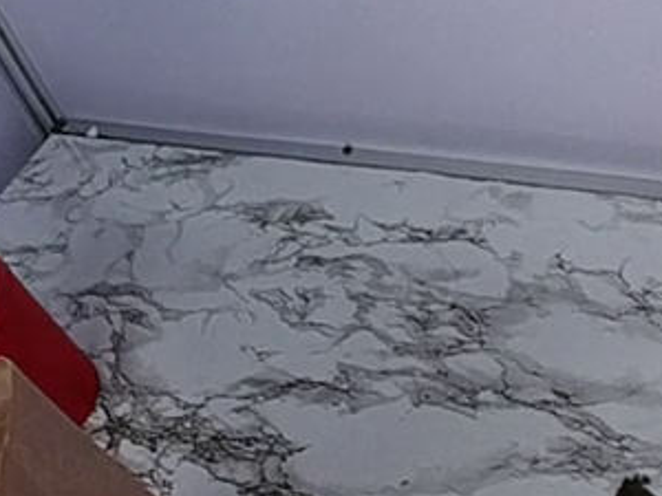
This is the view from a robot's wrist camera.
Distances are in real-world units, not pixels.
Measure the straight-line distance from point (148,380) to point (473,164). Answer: 34.1 centimetres.
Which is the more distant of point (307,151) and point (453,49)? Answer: Point (307,151).
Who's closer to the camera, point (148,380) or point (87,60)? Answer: Point (148,380).
